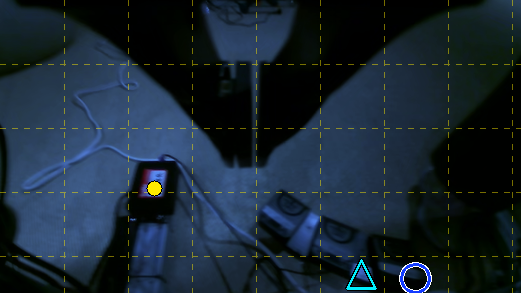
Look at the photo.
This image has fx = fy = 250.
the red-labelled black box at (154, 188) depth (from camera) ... 55 centimeters.
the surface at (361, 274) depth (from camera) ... 52 centimeters.
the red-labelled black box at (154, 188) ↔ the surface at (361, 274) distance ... 49 centimeters.
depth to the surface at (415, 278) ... 52 centimeters.
